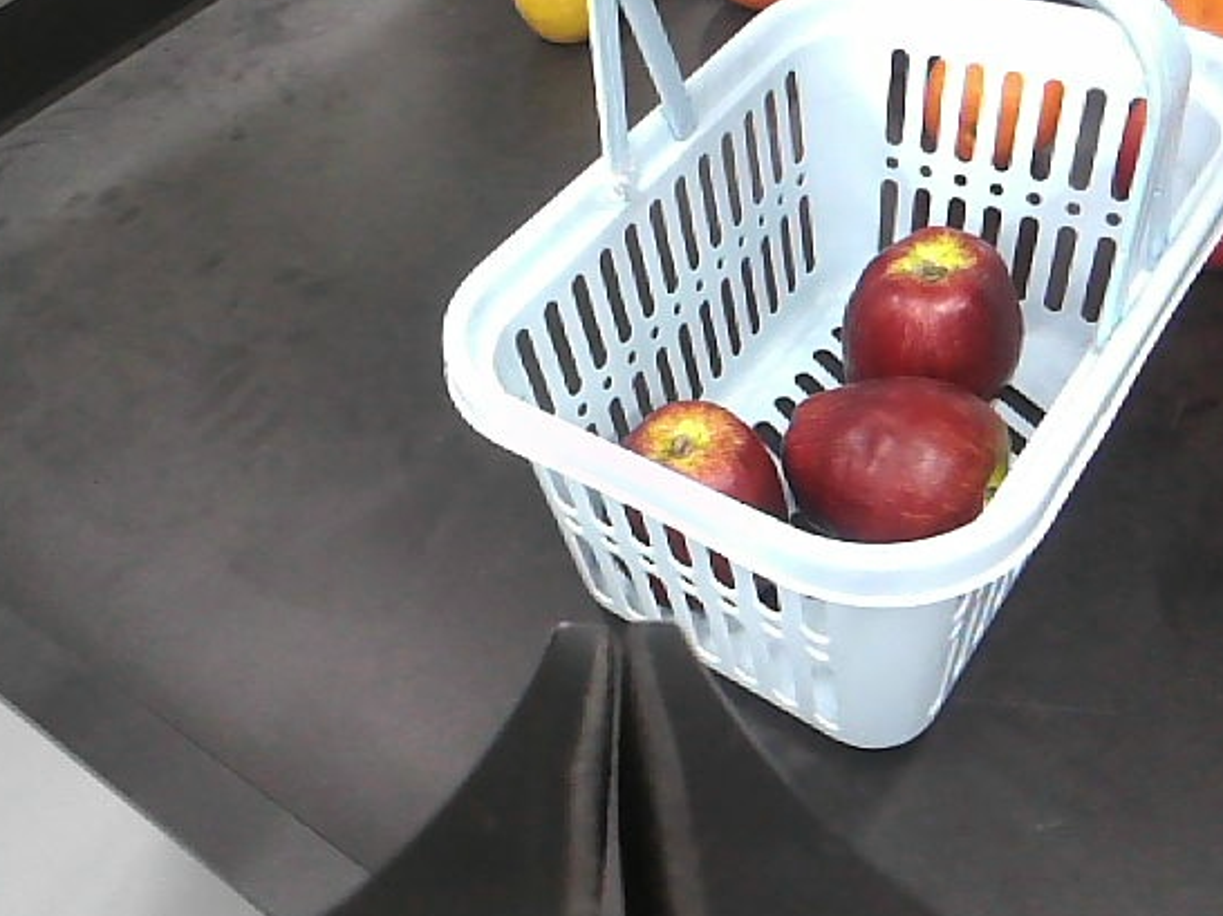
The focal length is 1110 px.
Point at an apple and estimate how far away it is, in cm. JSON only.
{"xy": [935, 310], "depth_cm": 40.9}
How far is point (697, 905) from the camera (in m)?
0.068
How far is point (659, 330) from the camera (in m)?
0.450
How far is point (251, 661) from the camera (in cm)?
45.1
